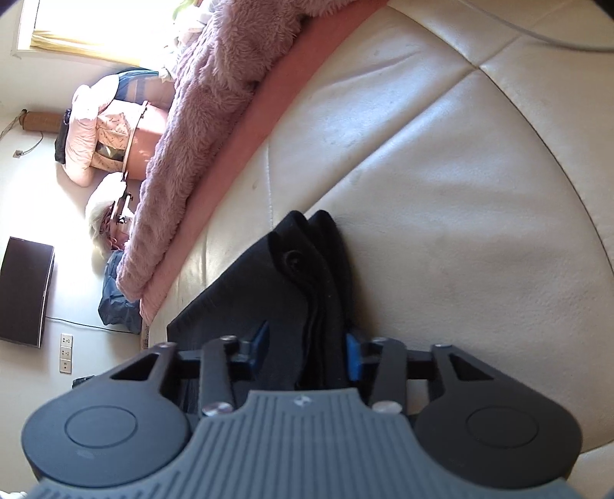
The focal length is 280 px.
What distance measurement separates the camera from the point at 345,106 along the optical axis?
18.6cm

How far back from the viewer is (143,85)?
5.403ft

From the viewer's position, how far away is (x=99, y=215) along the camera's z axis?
1.503 m

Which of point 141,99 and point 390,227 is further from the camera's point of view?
point 141,99

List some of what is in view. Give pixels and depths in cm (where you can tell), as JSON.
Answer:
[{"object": "pants", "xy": [307, 276], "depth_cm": 14.7}, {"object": "dark screen", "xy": [23, 291]}]

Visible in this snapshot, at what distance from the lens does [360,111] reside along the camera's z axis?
172 millimetres

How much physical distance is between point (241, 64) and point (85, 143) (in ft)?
6.217

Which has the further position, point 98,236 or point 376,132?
point 98,236

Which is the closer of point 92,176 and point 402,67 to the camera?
point 402,67

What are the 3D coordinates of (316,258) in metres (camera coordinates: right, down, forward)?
(0.007, 0.001, 0.143)

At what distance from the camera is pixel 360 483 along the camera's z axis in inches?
1.39

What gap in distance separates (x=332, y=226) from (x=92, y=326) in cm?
196.3

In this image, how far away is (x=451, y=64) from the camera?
0.114 meters

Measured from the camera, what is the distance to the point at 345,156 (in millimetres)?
179

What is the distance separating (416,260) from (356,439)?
0.095 metres

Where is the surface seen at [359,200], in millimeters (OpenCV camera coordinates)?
(33, -32, 161)

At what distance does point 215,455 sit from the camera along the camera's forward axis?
4.1 centimetres

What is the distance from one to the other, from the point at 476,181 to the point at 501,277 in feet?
0.138
